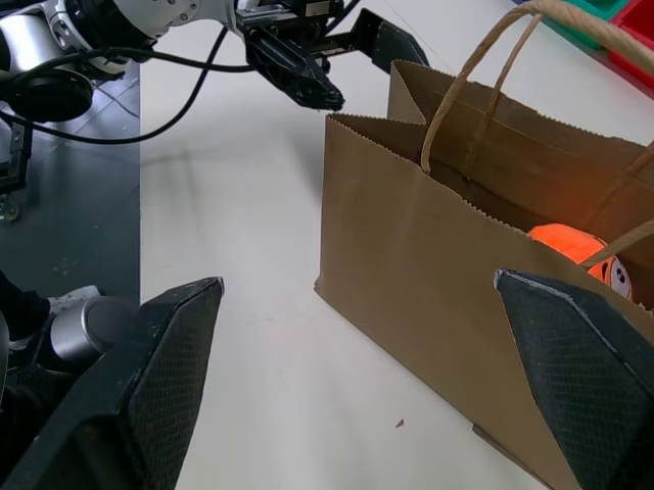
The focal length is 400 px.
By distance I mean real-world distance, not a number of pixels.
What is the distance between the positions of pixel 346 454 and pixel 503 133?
8.85 inches

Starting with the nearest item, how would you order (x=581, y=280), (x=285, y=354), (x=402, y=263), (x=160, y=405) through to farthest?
(x=160, y=405)
(x=581, y=280)
(x=402, y=263)
(x=285, y=354)

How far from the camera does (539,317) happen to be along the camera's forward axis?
85 mm

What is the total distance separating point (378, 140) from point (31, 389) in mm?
377

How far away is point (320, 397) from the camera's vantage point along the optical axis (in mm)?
266

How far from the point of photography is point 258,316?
0.992ft

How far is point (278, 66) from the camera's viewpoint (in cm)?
23.8

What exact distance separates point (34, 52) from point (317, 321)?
0.291 meters

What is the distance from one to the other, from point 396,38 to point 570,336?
0.845ft

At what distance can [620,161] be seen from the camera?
0.225 m

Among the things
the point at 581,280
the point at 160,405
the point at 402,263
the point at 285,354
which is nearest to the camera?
the point at 160,405

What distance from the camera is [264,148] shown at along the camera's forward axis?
1.299ft

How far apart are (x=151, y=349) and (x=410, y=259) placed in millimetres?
154

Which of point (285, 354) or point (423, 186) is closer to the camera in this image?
point (423, 186)

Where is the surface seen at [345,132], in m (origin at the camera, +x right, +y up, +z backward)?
(0.011, 0.051, -0.182)

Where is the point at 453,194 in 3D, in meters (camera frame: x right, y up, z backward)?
(0.051, 0.020, -0.158)

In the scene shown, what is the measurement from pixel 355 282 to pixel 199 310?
178 millimetres

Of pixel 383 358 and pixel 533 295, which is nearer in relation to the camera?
pixel 533 295

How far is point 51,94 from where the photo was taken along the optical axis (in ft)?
1.000

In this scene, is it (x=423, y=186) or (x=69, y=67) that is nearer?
(x=423, y=186)

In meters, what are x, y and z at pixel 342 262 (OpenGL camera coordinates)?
(0.013, -0.011, -0.253)

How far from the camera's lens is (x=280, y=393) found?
0.881 feet

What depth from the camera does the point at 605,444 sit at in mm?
65
